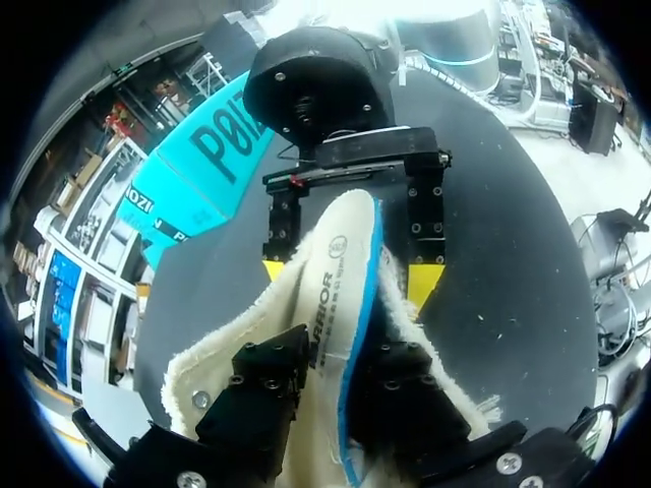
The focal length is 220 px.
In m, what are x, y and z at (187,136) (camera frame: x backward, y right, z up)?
(-0.213, -0.196, 0.155)

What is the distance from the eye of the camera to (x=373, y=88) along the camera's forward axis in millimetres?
82

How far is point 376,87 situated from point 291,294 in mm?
123

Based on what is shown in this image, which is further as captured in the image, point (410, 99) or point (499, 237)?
point (410, 99)

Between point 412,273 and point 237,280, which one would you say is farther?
point 237,280

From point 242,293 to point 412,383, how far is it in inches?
7.26

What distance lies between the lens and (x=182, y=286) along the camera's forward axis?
0.867 ft

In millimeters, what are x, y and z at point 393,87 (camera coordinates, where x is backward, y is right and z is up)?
(-314, 119, 314)

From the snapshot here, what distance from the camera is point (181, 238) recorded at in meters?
0.331

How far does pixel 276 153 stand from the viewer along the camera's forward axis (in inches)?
12.99

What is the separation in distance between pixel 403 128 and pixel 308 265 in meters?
0.099

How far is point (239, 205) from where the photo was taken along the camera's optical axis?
0.969 feet

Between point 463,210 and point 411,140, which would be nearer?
point 411,140

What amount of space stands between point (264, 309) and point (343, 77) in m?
0.119

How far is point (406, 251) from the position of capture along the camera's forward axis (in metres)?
0.154

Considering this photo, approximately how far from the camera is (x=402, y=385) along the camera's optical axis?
0.064m

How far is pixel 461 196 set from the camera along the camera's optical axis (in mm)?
156
